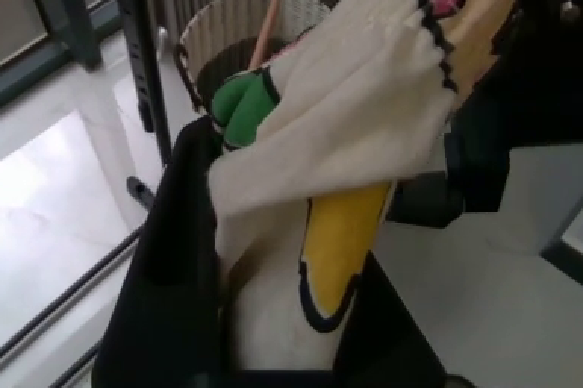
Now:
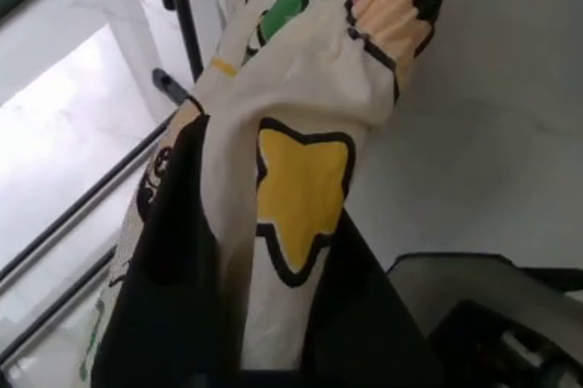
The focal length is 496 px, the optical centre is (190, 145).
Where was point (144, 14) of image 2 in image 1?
[121, 124]
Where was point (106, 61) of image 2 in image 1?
[83, 167]
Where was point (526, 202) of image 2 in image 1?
[482, 318]
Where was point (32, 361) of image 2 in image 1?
out of view
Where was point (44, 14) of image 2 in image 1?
[25, 118]
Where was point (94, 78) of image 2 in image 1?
[70, 182]
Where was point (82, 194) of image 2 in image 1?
[51, 301]
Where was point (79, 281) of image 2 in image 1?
out of view
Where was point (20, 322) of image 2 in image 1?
out of view
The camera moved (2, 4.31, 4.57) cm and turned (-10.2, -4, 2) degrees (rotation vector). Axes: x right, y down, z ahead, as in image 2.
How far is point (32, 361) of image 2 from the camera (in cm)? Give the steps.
Match in image 1: out of view, so can't triangulate
Depth by eye ≈ 98.5 cm
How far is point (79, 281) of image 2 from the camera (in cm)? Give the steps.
Match in image 1: out of view, so can't triangulate
Depth by eye ≈ 102.1 cm
